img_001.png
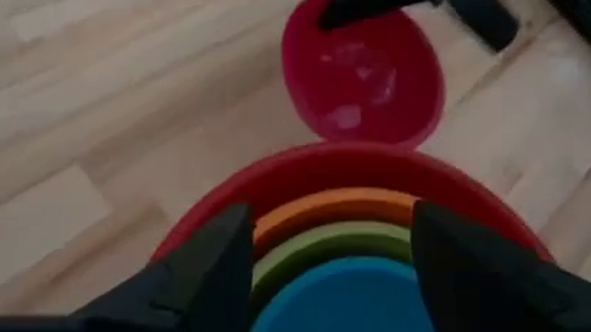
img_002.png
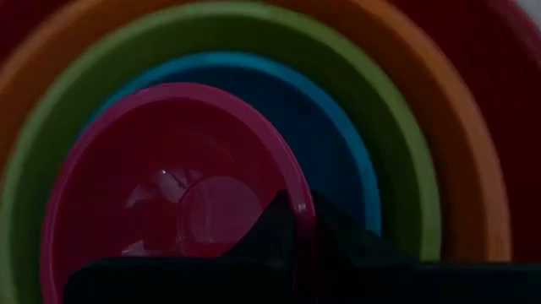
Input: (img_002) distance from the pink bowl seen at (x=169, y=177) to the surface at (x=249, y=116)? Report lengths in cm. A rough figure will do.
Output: 6 cm
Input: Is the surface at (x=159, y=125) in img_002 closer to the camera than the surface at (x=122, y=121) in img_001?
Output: yes
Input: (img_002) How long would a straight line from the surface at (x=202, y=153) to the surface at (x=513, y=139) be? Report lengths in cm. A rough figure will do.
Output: 12 cm
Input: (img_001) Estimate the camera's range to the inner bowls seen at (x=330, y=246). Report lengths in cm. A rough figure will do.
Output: 26 cm
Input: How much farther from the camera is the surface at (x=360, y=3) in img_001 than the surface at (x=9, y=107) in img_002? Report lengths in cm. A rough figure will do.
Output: 17 cm
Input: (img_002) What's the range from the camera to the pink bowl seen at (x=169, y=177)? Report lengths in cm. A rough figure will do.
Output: 13 cm
